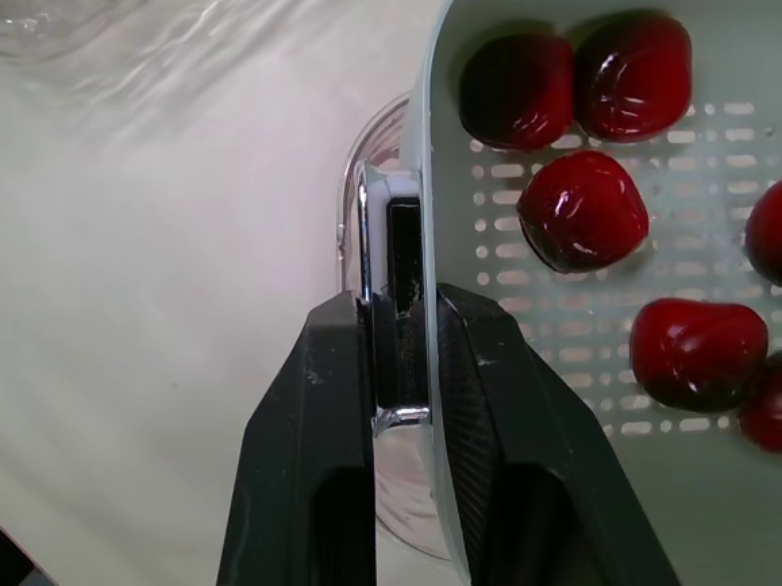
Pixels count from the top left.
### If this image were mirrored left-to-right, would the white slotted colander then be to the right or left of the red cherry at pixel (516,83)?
Left

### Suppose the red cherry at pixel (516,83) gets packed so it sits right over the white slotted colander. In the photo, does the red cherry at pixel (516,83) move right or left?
Right

